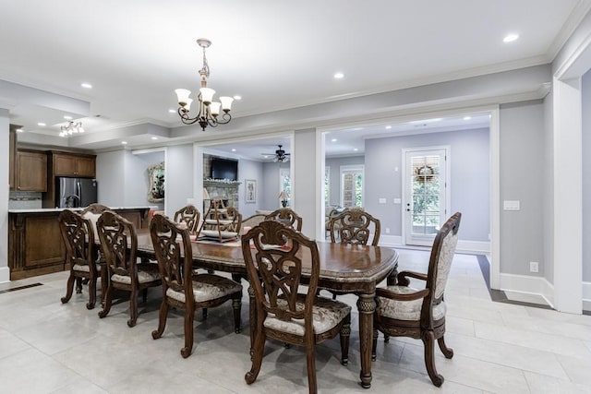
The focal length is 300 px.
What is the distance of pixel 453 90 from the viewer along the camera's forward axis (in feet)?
12.3

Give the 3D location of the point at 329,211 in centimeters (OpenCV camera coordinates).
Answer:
(94, 41, 845)

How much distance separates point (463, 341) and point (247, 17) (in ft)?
10.6

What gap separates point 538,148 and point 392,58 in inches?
82.5

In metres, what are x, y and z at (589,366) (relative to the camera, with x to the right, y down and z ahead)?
(2.05, 1.18, 2.12)

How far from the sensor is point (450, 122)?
6.20 meters

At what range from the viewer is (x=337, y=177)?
1075cm

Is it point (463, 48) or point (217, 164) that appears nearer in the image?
point (463, 48)

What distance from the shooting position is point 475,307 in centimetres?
324

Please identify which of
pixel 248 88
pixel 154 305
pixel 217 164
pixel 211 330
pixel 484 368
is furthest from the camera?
pixel 217 164

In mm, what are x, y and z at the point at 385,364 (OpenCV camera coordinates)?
(637, 1182, 2150)

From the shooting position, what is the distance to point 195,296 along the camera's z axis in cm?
231

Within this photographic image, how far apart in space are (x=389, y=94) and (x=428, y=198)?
12.1 ft

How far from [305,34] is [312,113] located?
1.96m

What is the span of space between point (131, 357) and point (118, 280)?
0.87 meters

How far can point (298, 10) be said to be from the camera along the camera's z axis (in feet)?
8.13

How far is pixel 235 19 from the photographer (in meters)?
2.60

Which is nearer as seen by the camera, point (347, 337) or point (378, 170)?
point (347, 337)

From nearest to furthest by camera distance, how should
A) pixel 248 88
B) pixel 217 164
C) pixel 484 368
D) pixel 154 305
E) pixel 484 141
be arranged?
1. pixel 484 368
2. pixel 154 305
3. pixel 248 88
4. pixel 484 141
5. pixel 217 164

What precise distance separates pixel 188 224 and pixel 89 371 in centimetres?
208

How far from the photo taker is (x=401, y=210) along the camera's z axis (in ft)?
23.8

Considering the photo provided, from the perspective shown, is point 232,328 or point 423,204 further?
point 423,204

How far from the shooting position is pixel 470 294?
3.67 metres
